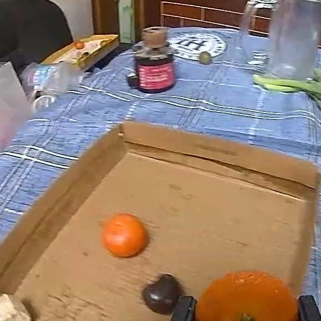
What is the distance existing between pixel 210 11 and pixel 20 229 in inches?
40.88

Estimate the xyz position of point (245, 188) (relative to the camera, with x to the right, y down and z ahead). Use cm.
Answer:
(7.9, 2.6, 30.8)

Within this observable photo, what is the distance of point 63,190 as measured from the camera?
11.40 inches

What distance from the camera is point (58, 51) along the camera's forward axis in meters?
1.235

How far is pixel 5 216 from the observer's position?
0.304 meters

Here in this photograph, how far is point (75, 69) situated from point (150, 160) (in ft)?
2.541

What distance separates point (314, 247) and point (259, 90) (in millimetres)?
286

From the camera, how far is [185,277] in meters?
0.235

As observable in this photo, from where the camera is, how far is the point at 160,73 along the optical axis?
0.464 m

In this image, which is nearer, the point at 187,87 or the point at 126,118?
the point at 126,118

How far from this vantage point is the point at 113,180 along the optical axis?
33.2 centimetres

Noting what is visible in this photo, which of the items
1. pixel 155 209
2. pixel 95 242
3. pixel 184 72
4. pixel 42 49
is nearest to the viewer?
pixel 95 242

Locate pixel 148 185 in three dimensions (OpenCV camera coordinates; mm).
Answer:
(-11, 23, 320)

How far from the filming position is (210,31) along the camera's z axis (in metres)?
0.669

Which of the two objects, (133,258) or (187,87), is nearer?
(133,258)

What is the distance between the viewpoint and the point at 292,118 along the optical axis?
39.6 cm

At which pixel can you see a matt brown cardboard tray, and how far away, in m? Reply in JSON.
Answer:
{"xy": [222, 171], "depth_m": 0.321}

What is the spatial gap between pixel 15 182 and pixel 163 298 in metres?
0.218
